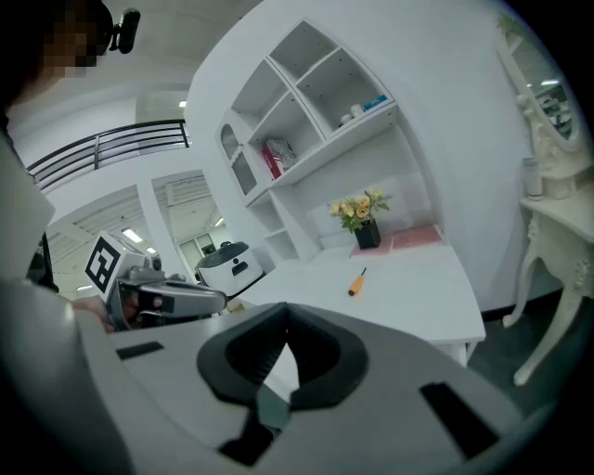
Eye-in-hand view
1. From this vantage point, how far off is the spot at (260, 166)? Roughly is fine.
~778 millimetres
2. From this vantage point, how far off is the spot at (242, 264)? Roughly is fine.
~1262 millimetres
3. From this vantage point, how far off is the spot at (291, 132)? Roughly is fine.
~782 millimetres
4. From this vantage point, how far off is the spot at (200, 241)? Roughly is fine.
~4314 millimetres
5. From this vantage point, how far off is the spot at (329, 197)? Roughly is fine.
~834 millimetres
